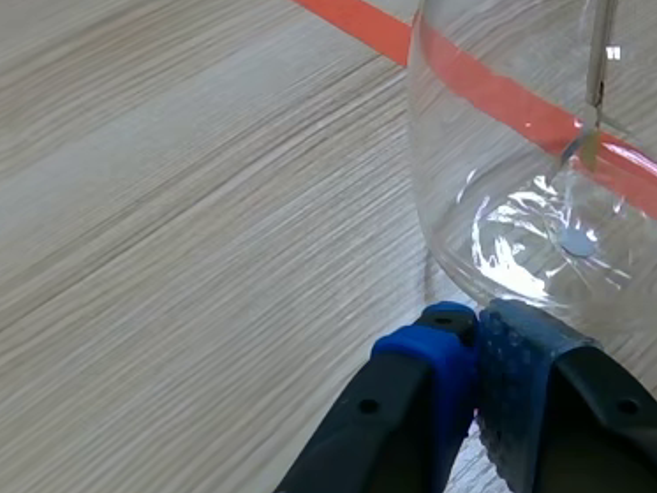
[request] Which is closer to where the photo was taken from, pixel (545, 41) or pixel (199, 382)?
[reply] pixel (199, 382)
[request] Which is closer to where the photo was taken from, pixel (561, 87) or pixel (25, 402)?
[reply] pixel (25, 402)
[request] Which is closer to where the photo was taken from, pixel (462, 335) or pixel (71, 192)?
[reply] pixel (462, 335)
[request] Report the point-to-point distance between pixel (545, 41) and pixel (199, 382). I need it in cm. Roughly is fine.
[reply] about 18 centimeters
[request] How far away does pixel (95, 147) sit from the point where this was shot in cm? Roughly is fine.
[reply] about 28 centimeters
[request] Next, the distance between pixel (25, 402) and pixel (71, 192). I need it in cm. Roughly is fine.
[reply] about 9 centimeters
